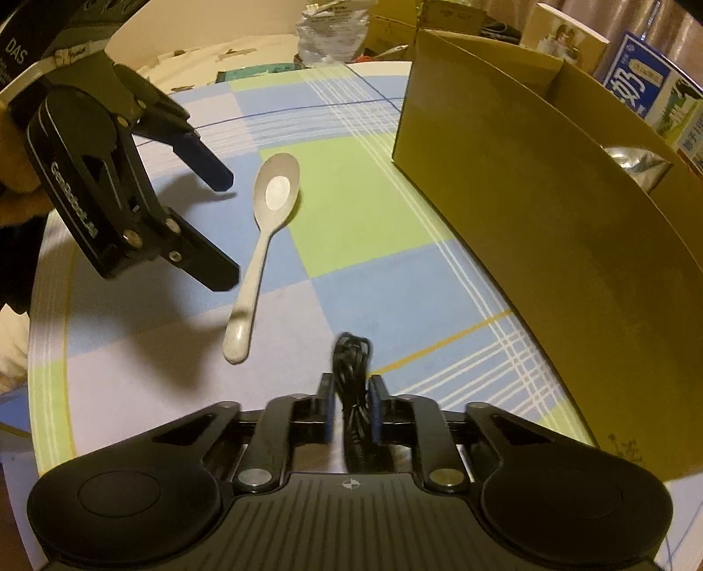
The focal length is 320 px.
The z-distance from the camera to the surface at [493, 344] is 17.4 cm.
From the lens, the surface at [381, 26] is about 82.7 cm away.
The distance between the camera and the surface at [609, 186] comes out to 10.9 cm.
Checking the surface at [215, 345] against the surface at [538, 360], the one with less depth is the surface at [215, 345].
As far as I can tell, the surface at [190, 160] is 16.9 cm from the camera.
